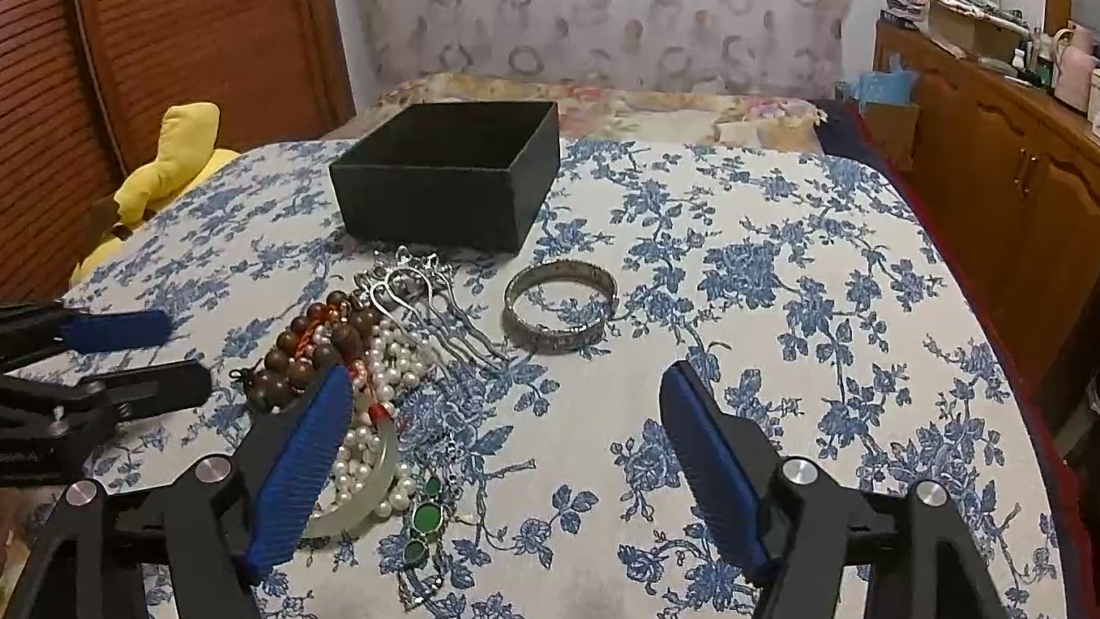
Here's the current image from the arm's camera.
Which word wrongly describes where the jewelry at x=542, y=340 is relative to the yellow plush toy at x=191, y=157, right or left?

Left

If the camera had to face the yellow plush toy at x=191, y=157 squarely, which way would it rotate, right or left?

Left

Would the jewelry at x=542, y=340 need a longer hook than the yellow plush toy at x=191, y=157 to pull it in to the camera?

No

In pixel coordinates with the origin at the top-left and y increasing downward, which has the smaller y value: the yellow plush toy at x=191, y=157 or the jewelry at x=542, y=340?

The yellow plush toy

